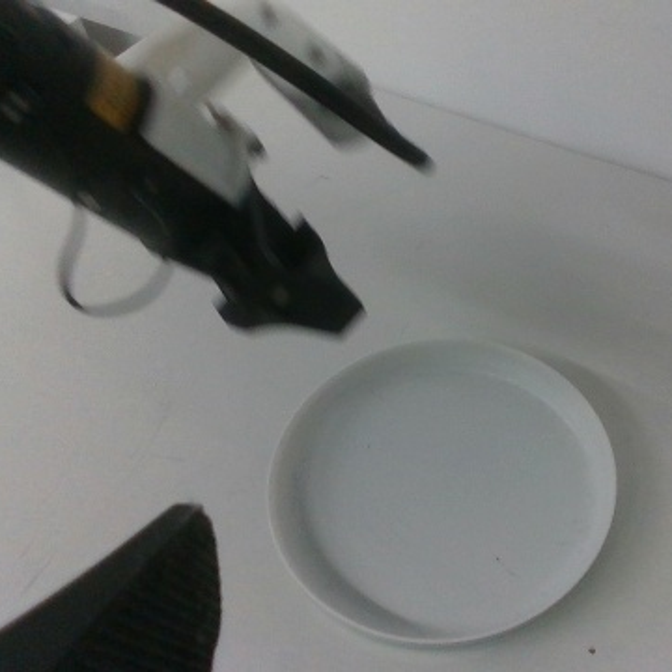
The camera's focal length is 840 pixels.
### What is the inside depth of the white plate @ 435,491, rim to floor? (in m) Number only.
0.012

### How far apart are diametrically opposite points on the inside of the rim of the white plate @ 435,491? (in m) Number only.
0.180

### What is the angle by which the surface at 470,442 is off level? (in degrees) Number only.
1

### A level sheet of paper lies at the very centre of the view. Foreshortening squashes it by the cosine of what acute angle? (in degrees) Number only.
42

